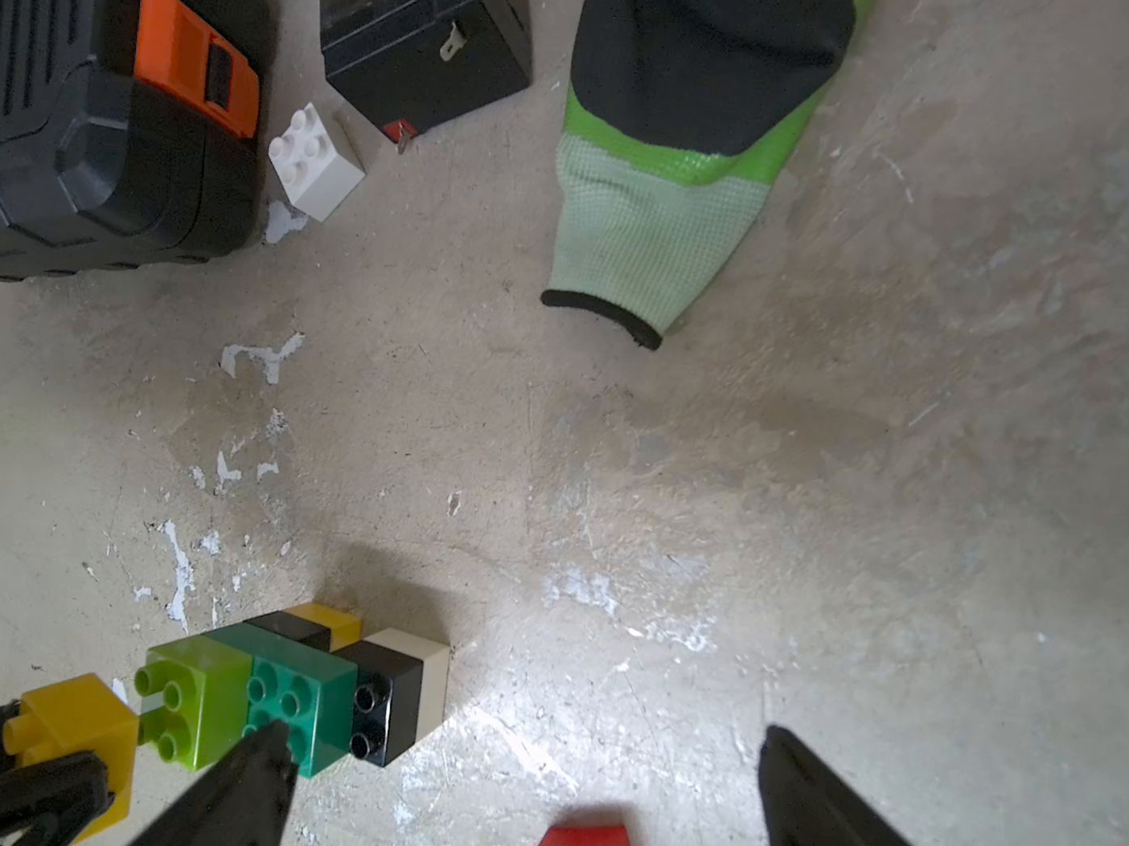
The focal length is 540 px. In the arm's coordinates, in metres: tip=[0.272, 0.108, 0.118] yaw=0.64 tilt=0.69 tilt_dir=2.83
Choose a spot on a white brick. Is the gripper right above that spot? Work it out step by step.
White brick: pixel (316, 161)
Where the gripper would land: (647, 627)
Gap right in the picture ≈ -0.140 m
Gap up in the picture ≈ 0.183 m
Picture right, in the arm's axes = (cos(yaw), sin(yaw)) = (cos(0.64), sin(0.64)) = (0.802, 0.597)
Picture up, in the arm's axes = (-sin(yaw), cos(yaw)) = (-0.597, 0.802)
Move = gap right · picture right + gap up · picture up = -0.140 · (0.802, 0.597) + 0.183 · (-0.597, 0.802) = (-0.222, 0.063) m
New position = tip + move = (0.272, 0.108) + (-0.222, 0.063) = (0.050, 0.171) m
Distance to move = √((-0.222)² + 0.063²) = 0.231 m
Lined up (within 0.02 m)? 0.231 ≥ 0.02, so no
